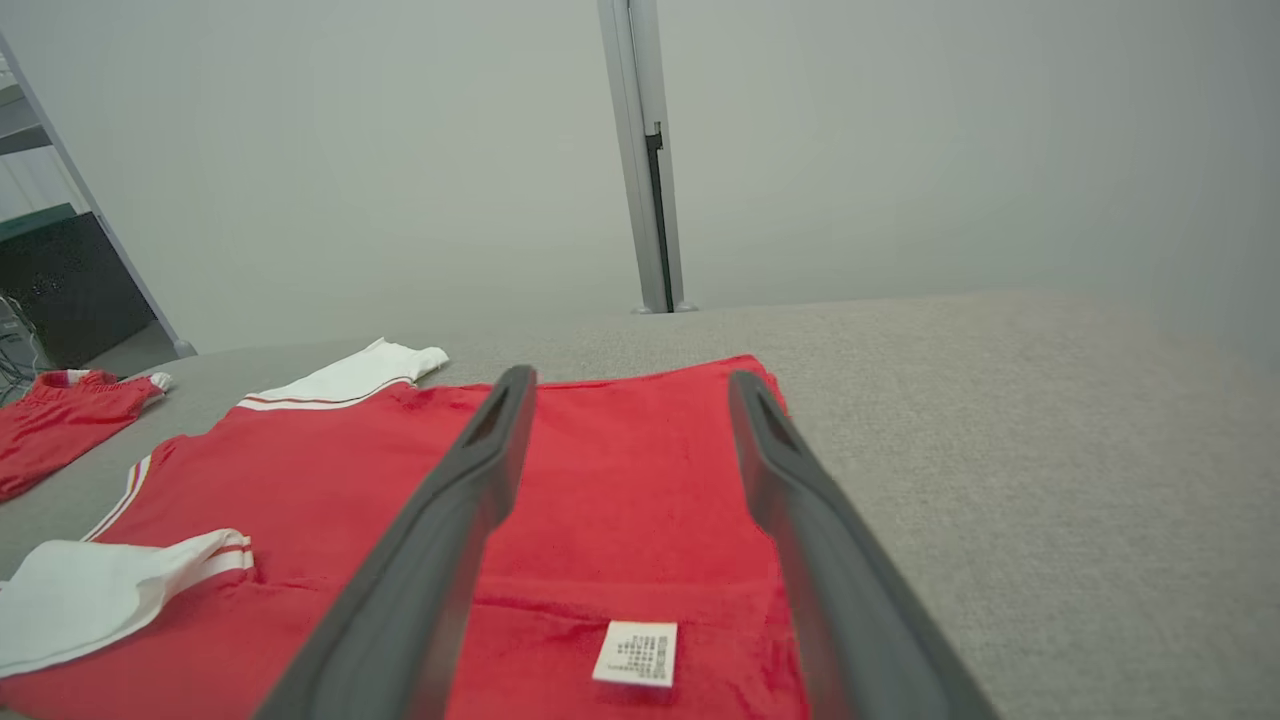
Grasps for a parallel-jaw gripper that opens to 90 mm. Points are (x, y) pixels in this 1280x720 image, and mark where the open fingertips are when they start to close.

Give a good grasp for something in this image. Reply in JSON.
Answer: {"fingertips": [[575, 655], [709, 657]]}

